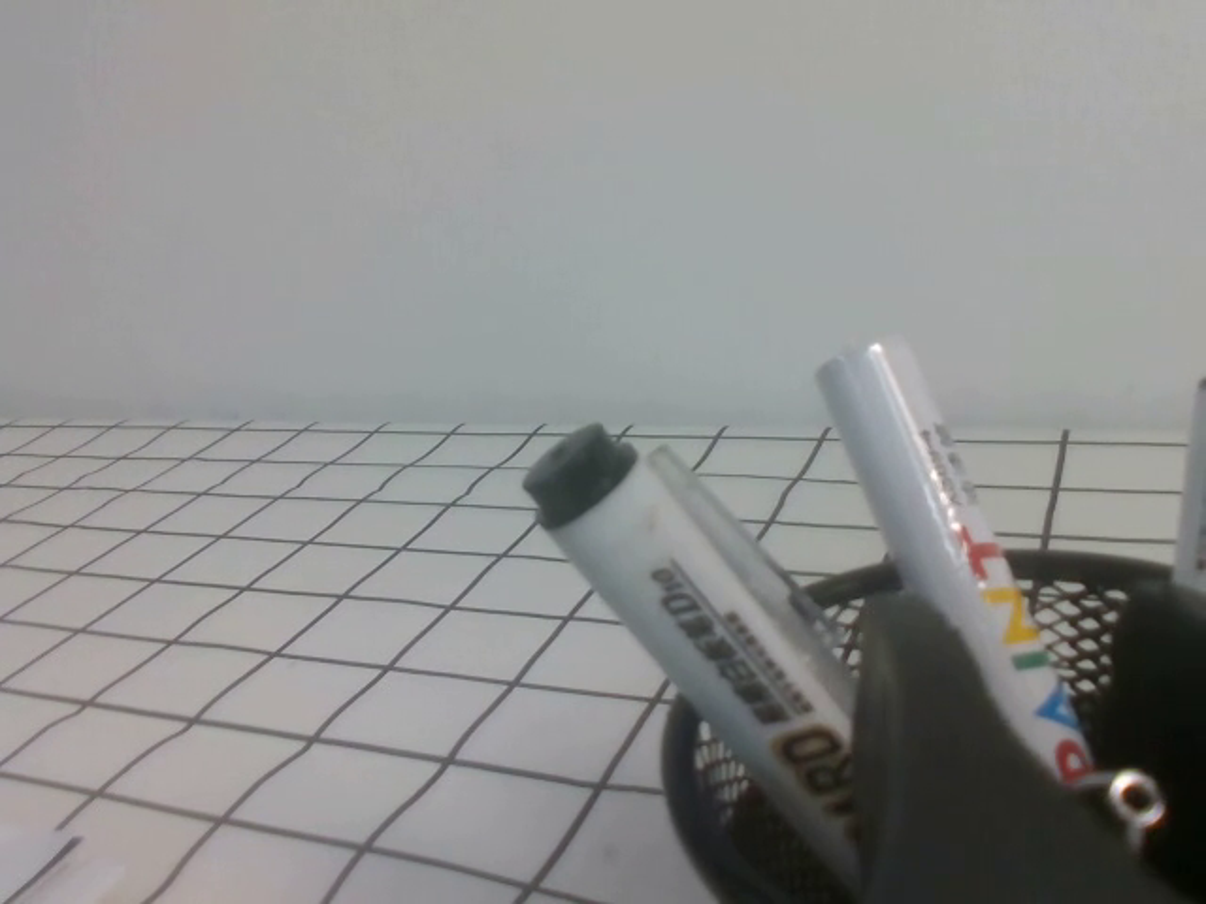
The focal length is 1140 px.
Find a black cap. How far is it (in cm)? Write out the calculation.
Pixel: (581, 477)
Edge pixels: (538, 511), (610, 439)
Span in pixels = √((610 - 538)² + (511 - 439)²) = 102 px
Actual span ≈ 1.3 cm
Distance = focal length × actual span / span in pixels = 1140 × 1.3 / 102 = 14.5 cm
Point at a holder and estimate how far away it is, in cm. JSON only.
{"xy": [745, 799], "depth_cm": 15.9}
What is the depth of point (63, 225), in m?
0.688
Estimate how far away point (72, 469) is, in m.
0.668
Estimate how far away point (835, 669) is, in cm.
15.5
